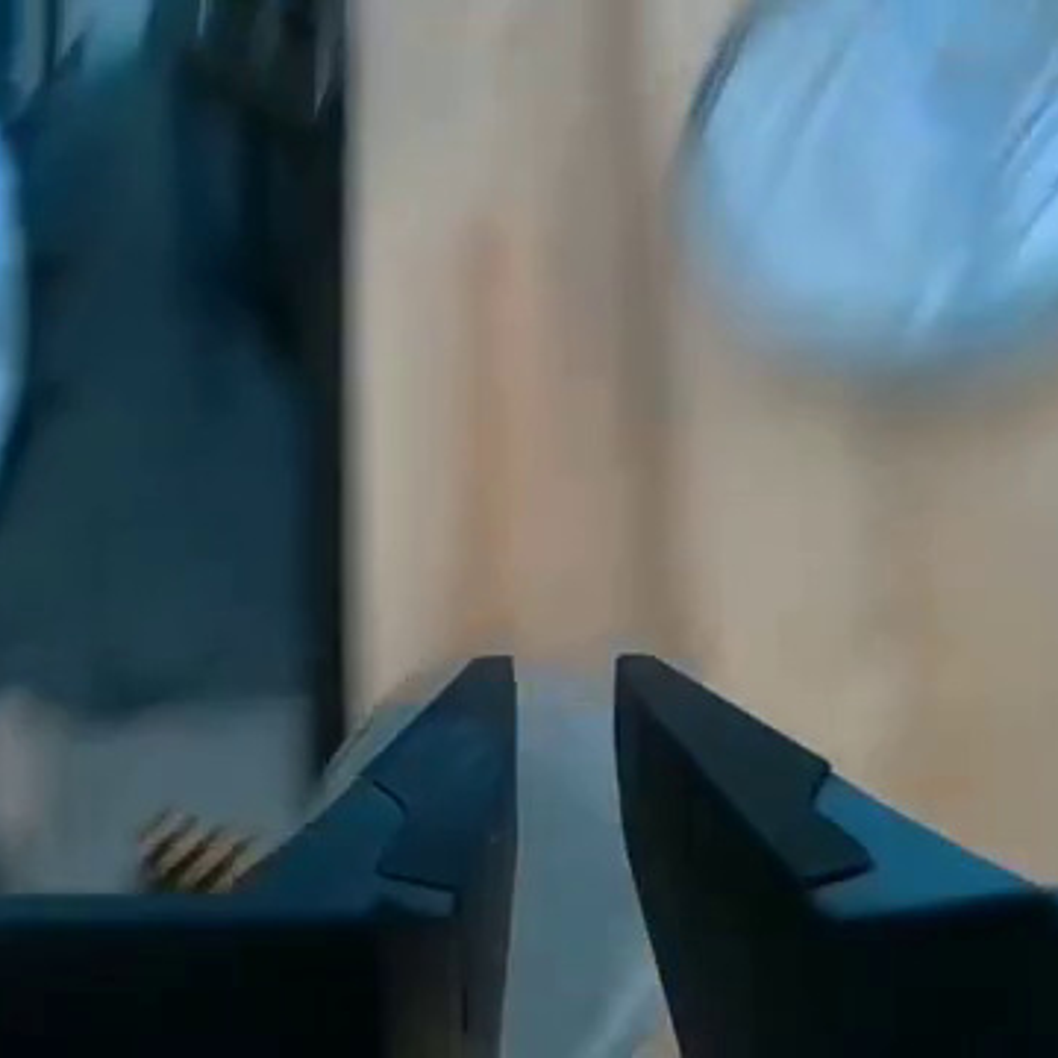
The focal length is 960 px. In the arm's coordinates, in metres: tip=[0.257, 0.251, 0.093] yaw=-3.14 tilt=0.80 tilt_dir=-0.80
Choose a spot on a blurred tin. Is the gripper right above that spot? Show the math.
Blurred tin: pixel (968, 177)
Going straight down, the gripper lands at: (837, 702)
Gap right in the picture: about 0.035 m
Gap up in the picture: about 0.085 m
Picture right, in the arm's axes = (cos(yaw), sin(yaw)) = (cos(-3.14), sin(-3.14)) = (-1.000, -0.002)
Picture up, in the arm's axes = (-sin(yaw), cos(yaw)) = (0.002, -1.000)
Move = gap right * picture right + gap up * picture up = 0.035 * (-1.000, -0.002) + 0.085 * (0.002, -1.000) = (-0.035, -0.085) m
Goal = tip + move = (0.257, 0.251) + (-0.035, -0.085) = (0.222, 0.166) m
Distance to move = sqrt((-0.035)^2 + (-0.085)^2) = 0.092 m
Lined up (within 0.02 m)? 0.092 >= 0.02, so no
